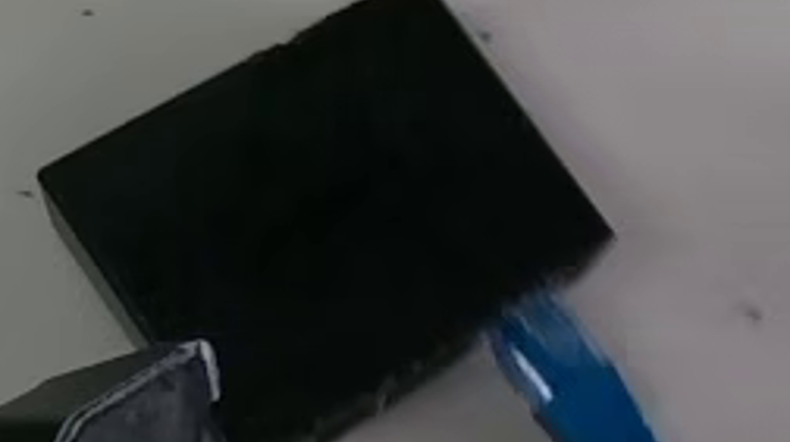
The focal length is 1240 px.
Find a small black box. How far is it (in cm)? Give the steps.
Position in the image: (333, 208)
Edge pixels: (142, 337), (504, 88)
Size in pixels = √((504 − 142)² + (337 − 88)²) = 439 px
True size ≈ 5.6 cm
Distance from the camera = focal length × true size ÷ size in pixels = 1240 × 5.6 ÷ 439 = 15.8 cm
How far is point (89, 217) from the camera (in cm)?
14.7
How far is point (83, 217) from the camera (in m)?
0.147
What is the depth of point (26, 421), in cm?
7.7
